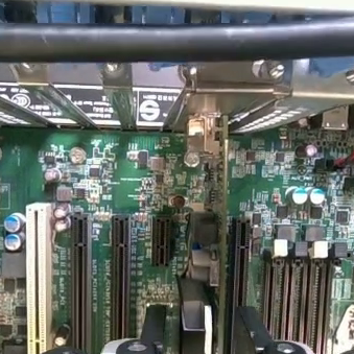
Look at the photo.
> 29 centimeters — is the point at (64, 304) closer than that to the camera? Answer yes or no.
yes
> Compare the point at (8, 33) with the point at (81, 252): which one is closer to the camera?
the point at (8, 33)
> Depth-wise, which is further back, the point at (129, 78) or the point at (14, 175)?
the point at (14, 175)
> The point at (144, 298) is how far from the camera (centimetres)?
21.4 centimeters
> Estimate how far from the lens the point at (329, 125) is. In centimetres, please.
20.4 centimeters
